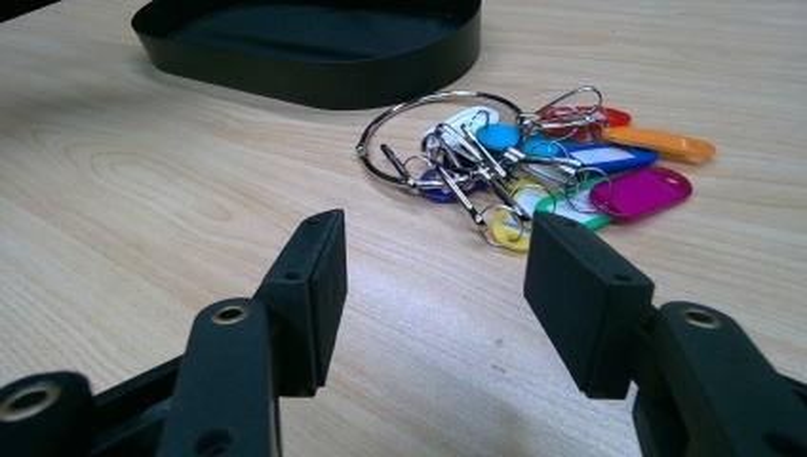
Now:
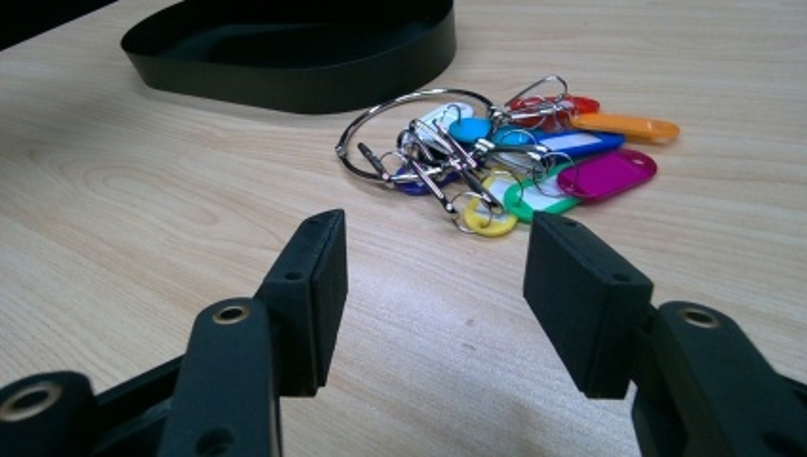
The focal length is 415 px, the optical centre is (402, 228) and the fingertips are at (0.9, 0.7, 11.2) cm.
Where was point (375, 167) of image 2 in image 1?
[399, 170]
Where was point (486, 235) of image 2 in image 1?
[515, 250]
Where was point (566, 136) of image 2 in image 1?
[596, 149]
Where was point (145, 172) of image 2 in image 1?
[155, 160]
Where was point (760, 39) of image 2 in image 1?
[795, 58]
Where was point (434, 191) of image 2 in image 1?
[462, 200]
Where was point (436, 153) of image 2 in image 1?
[464, 160]
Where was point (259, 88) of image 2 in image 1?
[277, 79]
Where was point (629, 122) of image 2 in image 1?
[662, 139]
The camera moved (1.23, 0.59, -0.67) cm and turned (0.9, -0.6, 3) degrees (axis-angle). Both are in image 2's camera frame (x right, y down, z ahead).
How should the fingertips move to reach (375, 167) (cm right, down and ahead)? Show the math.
Match in image 1: (399, 170)
Lens distortion: small
With the camera's turn undone = (399, 170) rotated by (-0.9, 0.6, -3) degrees = (400, 177)
Parallax in x = 400 - 375 = 25 px
Pixels from centre = 400 - 402 = -2 px
Depth = (focal length × move right - pixels from centre × move ahead) / parallax = (415 × 1.23 - (-2) × (-0.67)) / 25 = (510.45 - 1.34) / 25 = 509.11 / 25 = 20.4 cm
Right of the camera = (x - centre x) × depth / focal length = (375 - 402) × 20.4 / 415 = -1.3 cm
Down from the camera = (y - centre y) × depth / focal length = (167 - 228) × 20.4 / 415 = -3.0 cm
Offset = (right, down, depth) - fingertips = (-1.3, -3.0, 20.4) - (0.9, 0.7, 11.2) = (-2.2, -3.7, 9.2) cm
Would the fingertips close on that exact spot? no
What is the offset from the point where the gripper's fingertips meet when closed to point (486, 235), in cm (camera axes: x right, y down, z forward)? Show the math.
Match in image 1: (515, 250)
Lens distortion: small
With the camera's turn undone = (515, 250) rotated by (-0.9, 0.6, -3) degrees = (521, 251)
Parallax in x = 521 - 486 = 35 px
Pixels from centre = 521 - 402 = 119 px
Depth = (focal length × move right - pixels from centre × move ahead) / parallax = (415 × 1.23 - 119 × (-0.67)) / 35 = (510.45 - (-79.73)) / 35 = 590.18 / 35 = 16.9 cm
Right of the camera = (x - centre x) × depth / focal length = (486 - 402) × 16.9 / 415 = 3.4 cm
Down from the camera = (y - centre y) × depth / focal length = (235 - 228) × 16.9 / 415 = 0.3 cm
Offset = (right, down, depth) - fingertips = (3.4, 0.3, 16.9) - (0.9, 0.7, 11.2) = (2.5, -0.4, 5.7) cm
Would the fingertips close on that exact spot? no
